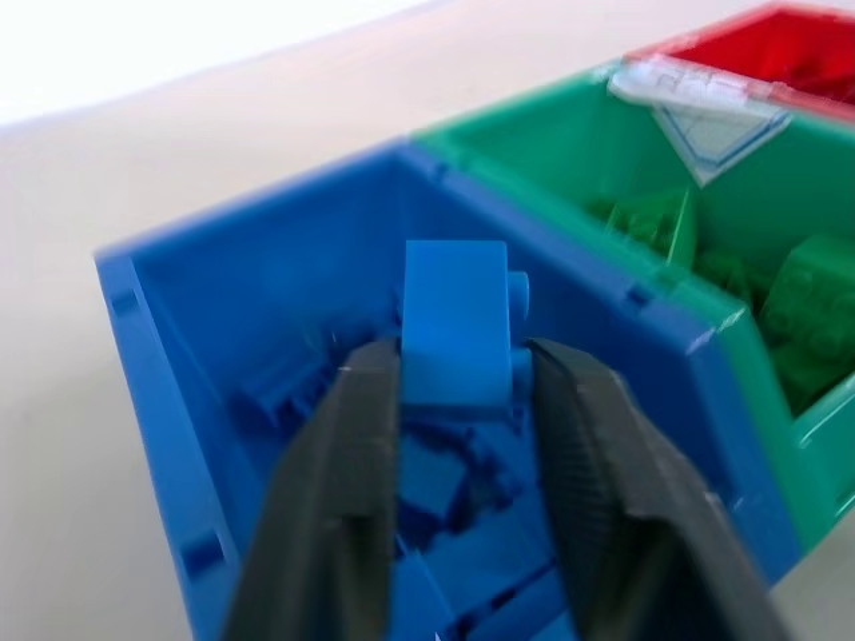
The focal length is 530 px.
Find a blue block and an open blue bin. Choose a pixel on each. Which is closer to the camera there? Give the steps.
Blue block: at (454, 341), depth: about 9.4 cm
Open blue bin: at (148, 335), depth: about 14.5 cm
Comparison: 9.4 < 14.5
Closer to the camera: blue block
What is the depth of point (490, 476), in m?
0.166
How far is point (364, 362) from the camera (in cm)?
8.3
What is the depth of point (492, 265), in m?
0.100
